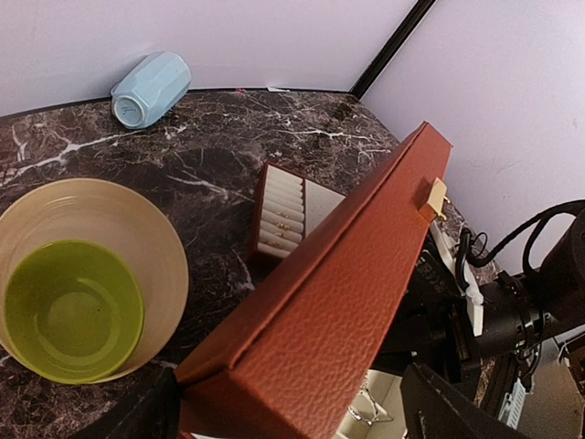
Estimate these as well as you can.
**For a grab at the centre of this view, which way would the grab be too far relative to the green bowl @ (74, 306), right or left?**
Right

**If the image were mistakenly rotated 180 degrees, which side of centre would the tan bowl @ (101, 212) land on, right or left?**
Right

